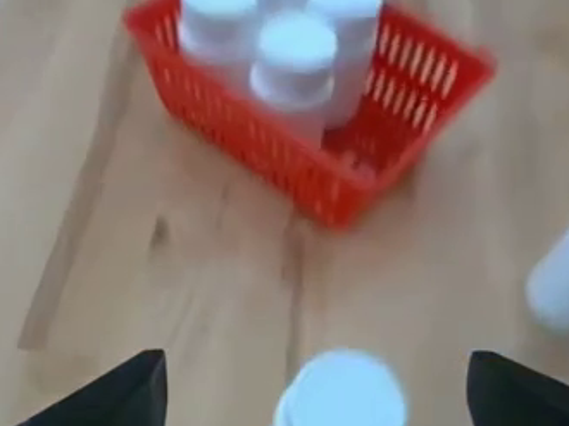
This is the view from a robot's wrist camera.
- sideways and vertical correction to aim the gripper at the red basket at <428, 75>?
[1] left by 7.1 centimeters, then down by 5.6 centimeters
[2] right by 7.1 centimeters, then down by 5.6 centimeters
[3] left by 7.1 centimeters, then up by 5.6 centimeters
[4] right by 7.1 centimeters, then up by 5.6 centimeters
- 4
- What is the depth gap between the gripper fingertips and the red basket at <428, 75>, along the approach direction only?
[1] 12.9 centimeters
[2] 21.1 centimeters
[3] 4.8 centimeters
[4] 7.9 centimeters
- 2
